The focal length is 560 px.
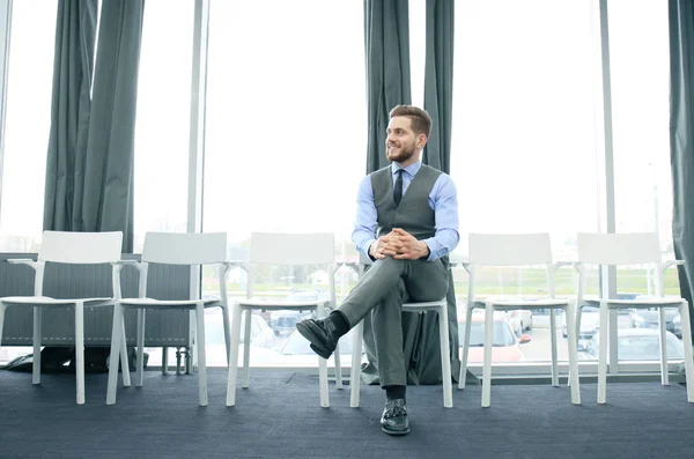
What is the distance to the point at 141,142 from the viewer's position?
3490 mm

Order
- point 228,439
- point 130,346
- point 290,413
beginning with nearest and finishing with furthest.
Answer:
point 228,439
point 290,413
point 130,346

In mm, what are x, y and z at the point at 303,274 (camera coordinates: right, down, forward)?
(-262, 273, 3383)

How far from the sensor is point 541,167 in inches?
135

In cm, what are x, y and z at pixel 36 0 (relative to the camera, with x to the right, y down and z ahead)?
(-201, -148, 362)

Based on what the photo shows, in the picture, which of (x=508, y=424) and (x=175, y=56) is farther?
(x=175, y=56)

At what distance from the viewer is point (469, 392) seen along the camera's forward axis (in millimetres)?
2758

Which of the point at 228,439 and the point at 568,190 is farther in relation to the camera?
the point at 568,190

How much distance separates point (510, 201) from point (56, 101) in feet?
9.14

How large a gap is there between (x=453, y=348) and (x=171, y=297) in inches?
63.3

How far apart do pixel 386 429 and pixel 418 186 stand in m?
1.05

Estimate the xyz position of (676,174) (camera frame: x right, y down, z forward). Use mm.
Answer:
(1890, -319, 3213)

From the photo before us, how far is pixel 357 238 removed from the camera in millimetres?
2502

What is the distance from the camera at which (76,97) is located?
334 cm

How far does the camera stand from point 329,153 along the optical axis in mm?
3449

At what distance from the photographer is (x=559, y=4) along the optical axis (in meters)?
3.52

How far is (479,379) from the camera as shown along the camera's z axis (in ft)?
9.87

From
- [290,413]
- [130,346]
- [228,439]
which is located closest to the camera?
[228,439]

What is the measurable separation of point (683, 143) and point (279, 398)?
8.67 ft

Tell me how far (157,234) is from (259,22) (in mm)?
1525

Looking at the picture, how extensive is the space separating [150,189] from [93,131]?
46 centimetres

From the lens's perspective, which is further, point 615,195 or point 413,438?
point 615,195

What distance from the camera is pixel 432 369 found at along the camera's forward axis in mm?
2990
